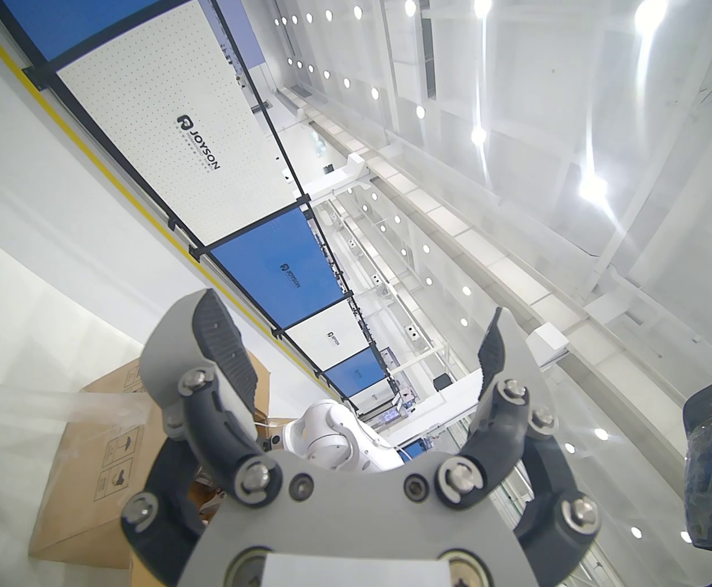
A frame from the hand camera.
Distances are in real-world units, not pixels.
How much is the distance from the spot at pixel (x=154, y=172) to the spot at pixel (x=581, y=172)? Roughly 17.1 feet.
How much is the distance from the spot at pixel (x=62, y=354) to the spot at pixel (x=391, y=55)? Roughly 23.1 feet.
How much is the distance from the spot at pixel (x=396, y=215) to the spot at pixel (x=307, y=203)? Roughly 17.7 feet.
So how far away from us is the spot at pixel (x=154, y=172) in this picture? Somewhere near 6.5 feet.
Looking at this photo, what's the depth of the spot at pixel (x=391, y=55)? Depth: 17.4 feet.
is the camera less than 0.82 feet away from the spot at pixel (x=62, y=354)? no
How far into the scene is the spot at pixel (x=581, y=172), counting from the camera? Approximately 12.4 feet.
